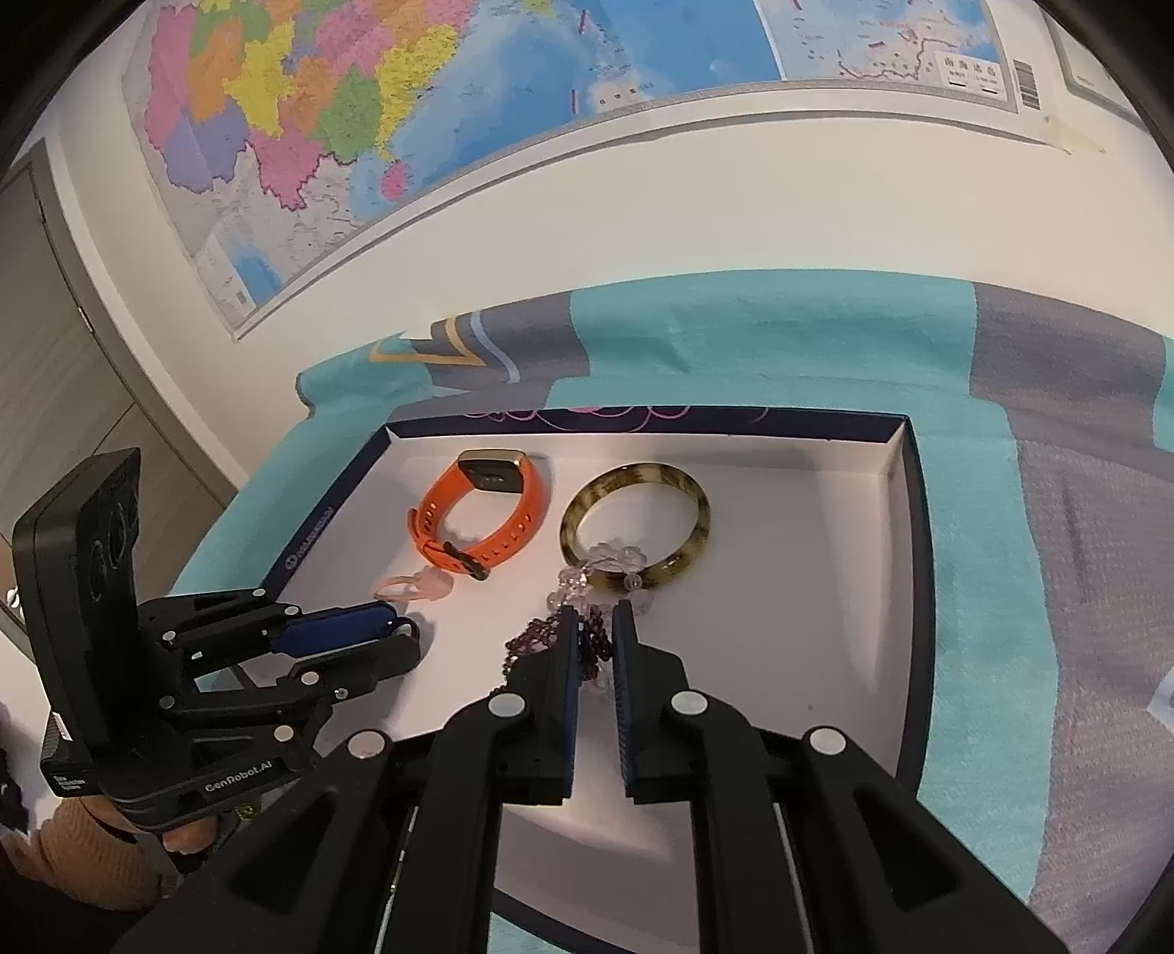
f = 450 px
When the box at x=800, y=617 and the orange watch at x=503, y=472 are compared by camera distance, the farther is the orange watch.
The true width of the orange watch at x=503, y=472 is 6.5 centimetres.
